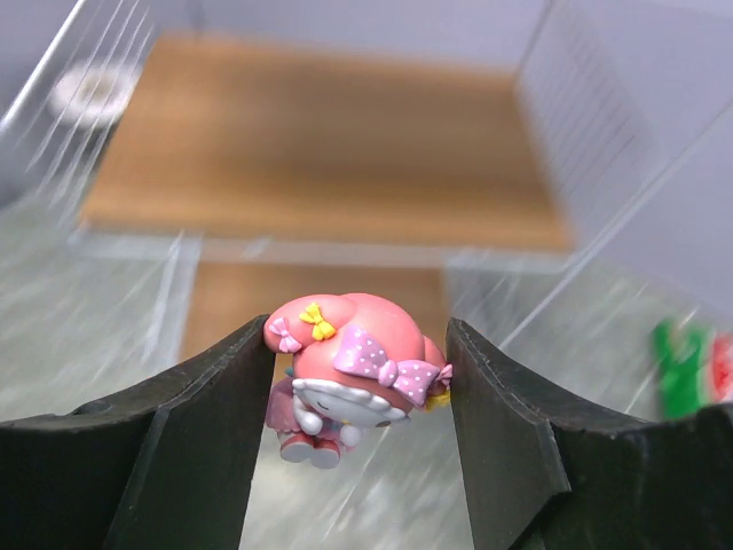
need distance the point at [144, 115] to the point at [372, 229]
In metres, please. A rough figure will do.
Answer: ~0.17 metres
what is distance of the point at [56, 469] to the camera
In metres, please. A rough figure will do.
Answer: ~0.05 metres
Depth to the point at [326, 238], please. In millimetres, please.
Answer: ~259 millimetres
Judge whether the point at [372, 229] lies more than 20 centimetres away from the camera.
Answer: yes
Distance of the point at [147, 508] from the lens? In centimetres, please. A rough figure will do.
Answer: ~7 centimetres
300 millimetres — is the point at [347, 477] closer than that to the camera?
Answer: no
